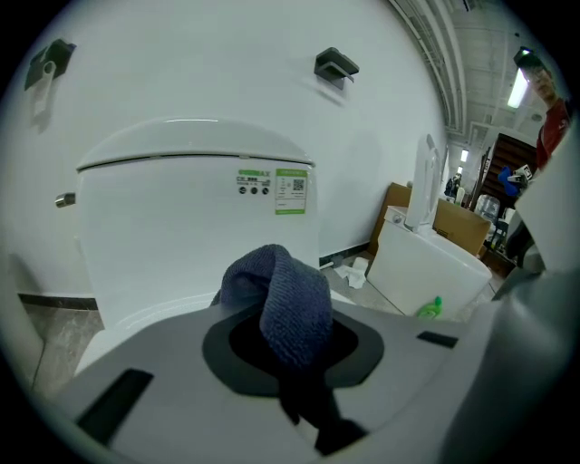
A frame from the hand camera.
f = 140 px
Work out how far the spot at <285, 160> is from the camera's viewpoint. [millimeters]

192 millimeters

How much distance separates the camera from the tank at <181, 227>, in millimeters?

150 millimeters

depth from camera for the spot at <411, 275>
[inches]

22.0 inches

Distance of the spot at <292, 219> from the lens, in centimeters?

22.6 centimeters

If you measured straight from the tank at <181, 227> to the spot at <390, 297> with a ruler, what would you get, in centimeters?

100.5 centimeters

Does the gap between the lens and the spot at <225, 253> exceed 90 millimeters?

yes

